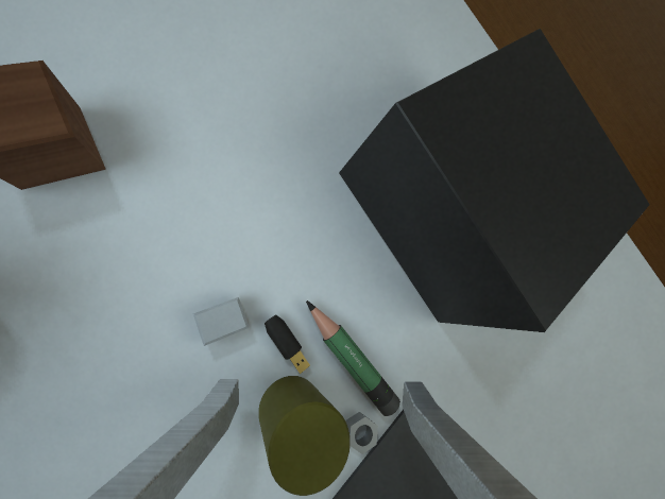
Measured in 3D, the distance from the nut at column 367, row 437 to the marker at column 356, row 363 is 2.1 inches.
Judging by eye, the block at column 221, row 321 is 6.9 inches from the camera.
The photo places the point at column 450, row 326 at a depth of 9.5 inches.
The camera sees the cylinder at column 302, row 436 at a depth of 5.5 inches.
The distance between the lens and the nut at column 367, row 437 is 7.9 inches.
